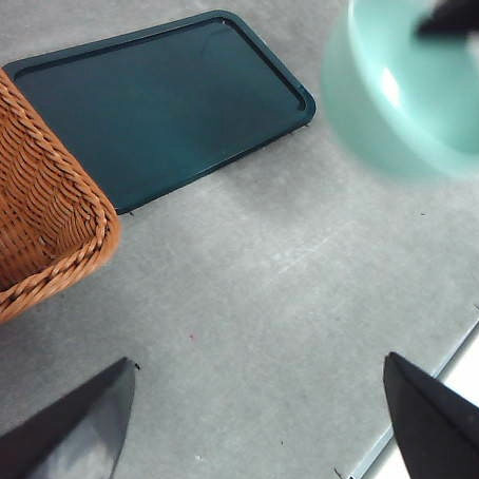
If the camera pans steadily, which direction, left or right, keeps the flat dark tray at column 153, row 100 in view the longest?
left
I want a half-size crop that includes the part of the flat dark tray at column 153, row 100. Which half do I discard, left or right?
right
